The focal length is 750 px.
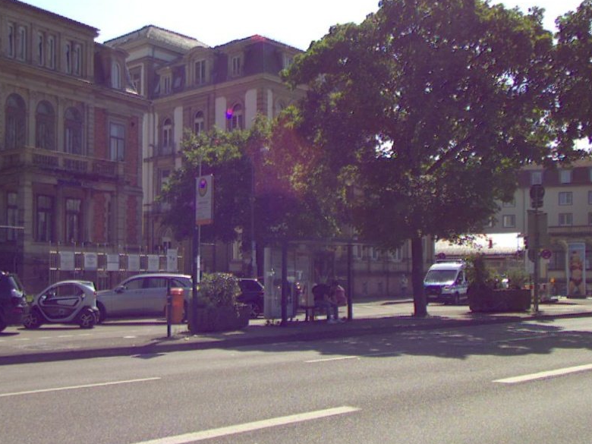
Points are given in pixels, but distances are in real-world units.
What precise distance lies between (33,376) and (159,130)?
5247cm

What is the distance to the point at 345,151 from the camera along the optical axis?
28060mm

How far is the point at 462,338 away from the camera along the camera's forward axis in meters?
17.9

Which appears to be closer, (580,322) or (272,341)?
(272,341)

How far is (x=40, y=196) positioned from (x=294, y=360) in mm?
25706

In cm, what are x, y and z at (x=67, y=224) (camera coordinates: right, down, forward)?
(-1135, 7, 3632)

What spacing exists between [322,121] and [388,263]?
103ft

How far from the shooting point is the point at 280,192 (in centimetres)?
4919

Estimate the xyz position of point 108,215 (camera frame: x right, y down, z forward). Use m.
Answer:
(-9.94, -0.35, 39.01)

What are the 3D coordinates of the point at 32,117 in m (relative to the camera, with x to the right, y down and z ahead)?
(-12.48, -4.82, 34.44)

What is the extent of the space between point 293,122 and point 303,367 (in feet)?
45.7

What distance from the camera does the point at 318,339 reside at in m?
17.8

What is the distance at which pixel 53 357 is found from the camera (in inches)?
505

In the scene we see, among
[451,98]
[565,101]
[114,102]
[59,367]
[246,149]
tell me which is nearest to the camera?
[59,367]

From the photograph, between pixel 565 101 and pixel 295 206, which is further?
pixel 295 206

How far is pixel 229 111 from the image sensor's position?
2231 inches

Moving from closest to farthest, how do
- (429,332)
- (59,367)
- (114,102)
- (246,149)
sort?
(59,367), (429,332), (114,102), (246,149)

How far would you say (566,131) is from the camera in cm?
2529

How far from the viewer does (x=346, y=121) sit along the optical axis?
22980mm

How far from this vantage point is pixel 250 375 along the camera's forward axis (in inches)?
415

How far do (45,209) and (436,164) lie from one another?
18788mm

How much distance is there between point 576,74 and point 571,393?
15315 millimetres

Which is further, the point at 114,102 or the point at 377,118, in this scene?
the point at 114,102
